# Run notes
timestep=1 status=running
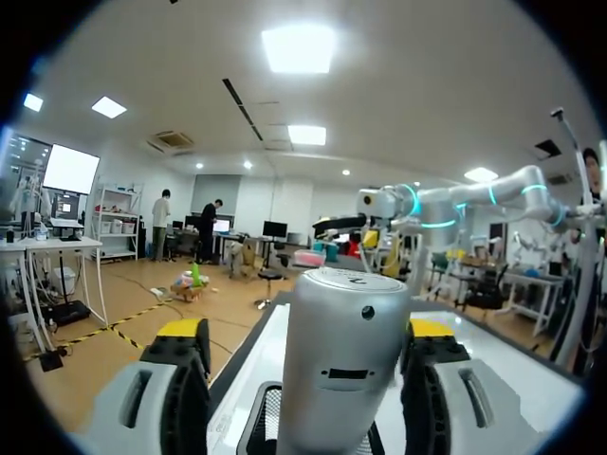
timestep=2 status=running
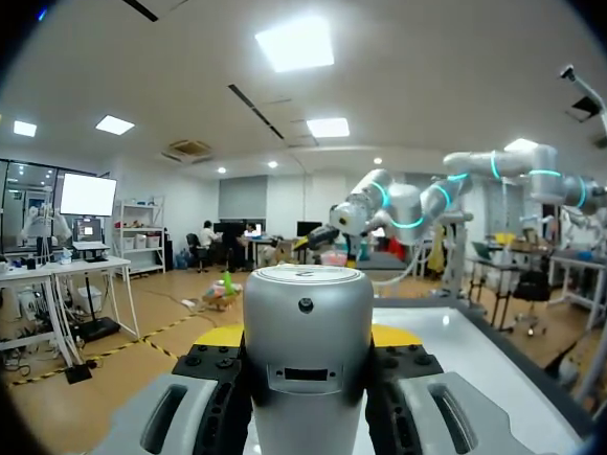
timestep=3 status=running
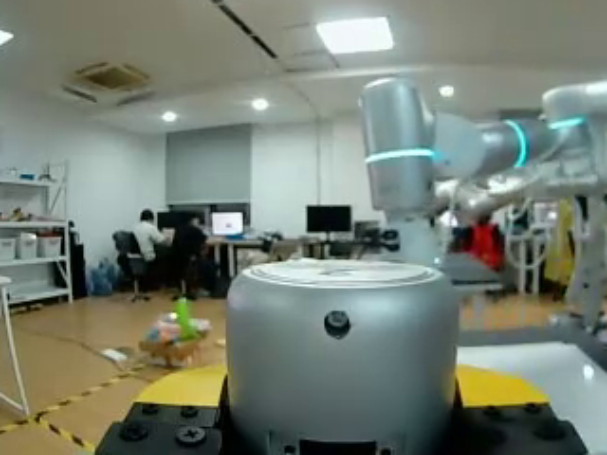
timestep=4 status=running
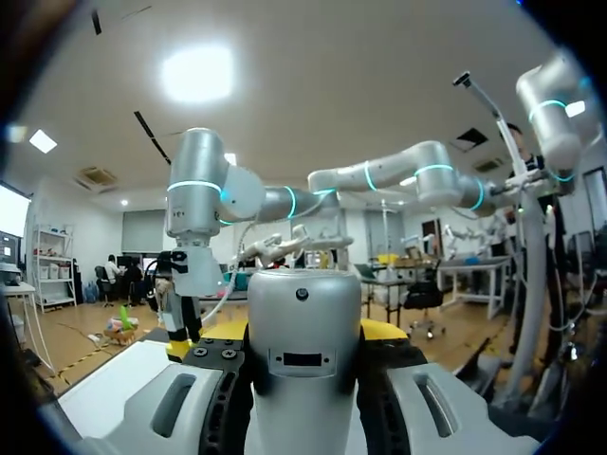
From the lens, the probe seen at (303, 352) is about 0.07 m away.
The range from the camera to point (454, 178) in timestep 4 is 0.44 m.
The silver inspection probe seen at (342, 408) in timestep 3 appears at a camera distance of 0.07 m.
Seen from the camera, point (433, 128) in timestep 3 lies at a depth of 0.55 m.
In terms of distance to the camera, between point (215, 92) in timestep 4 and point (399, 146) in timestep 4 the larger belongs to point (399, 146) in timestep 4.
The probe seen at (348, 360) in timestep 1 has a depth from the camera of 0.06 m.
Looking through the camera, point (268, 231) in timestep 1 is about 4.39 m away.
